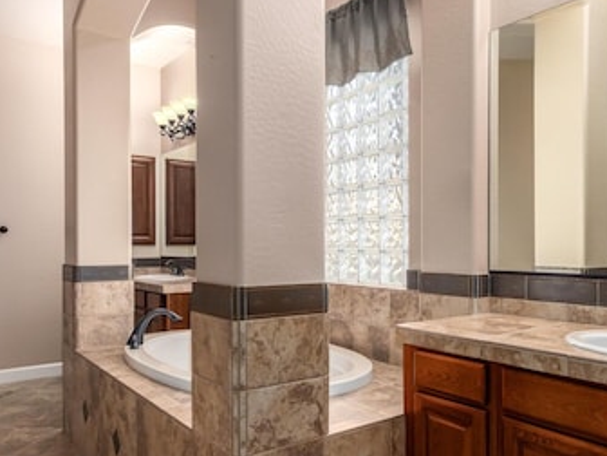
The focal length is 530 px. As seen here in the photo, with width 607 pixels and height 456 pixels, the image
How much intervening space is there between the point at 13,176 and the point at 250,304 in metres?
3.72

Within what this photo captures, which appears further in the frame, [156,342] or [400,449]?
[156,342]

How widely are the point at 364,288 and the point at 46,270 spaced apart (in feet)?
9.95

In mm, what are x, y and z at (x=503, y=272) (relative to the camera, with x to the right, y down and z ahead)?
(822, 183, 2103)

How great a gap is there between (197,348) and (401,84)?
1793mm

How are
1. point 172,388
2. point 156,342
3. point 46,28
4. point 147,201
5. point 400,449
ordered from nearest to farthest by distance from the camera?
point 400,449, point 172,388, point 156,342, point 46,28, point 147,201

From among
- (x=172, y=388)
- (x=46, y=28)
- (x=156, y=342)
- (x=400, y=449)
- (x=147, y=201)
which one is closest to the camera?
(x=400, y=449)

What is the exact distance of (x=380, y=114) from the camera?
2901 millimetres

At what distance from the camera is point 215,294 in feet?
4.95

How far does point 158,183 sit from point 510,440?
167 inches

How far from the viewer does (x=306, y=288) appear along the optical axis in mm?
1528

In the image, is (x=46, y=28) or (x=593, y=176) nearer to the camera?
(x=593, y=176)

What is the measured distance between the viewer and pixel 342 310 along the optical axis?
2843 millimetres

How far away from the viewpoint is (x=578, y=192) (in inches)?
75.3

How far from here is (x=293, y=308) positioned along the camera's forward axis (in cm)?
150

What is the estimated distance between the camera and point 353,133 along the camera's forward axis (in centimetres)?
311

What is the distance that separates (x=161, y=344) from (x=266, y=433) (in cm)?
166

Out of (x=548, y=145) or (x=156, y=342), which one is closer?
(x=548, y=145)

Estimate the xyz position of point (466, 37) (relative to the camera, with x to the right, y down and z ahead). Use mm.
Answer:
(676, -777, 2159)

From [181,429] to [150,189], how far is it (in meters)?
3.63

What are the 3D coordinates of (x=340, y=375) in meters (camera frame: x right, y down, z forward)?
(0.17, 0.63, 2.25)

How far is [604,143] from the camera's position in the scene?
1.83 meters

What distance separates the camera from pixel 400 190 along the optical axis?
9.13ft
